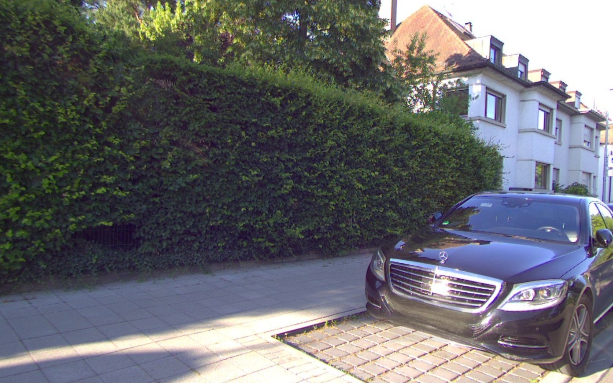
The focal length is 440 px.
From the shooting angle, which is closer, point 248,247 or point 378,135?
point 248,247

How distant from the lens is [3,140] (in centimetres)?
434

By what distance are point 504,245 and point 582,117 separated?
102ft

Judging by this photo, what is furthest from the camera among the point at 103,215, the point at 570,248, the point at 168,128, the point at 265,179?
the point at 265,179

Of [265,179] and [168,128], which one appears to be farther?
[265,179]

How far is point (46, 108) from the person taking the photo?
4.58 meters

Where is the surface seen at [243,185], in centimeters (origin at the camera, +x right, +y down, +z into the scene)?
(-97, -9, 660)

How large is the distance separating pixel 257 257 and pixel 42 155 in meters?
3.59

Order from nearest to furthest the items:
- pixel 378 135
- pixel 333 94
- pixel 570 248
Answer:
pixel 570 248 → pixel 333 94 → pixel 378 135

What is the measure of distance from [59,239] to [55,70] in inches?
72.0

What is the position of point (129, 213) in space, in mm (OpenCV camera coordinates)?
(-2231, 271, 5351)

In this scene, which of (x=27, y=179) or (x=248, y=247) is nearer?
(x=27, y=179)

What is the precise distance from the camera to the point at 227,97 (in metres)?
6.22

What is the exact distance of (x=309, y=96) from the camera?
7294 mm

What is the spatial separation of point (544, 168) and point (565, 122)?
6112mm

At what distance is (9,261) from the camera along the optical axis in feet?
14.6

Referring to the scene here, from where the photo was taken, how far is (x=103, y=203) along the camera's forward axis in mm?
5128

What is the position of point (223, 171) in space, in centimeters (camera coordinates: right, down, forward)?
(-123, -29, 630)

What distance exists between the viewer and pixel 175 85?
6.46 meters

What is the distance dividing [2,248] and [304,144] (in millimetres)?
4484

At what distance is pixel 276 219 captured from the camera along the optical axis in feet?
23.2

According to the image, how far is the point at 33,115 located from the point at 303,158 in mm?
4040

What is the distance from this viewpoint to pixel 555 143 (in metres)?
25.6
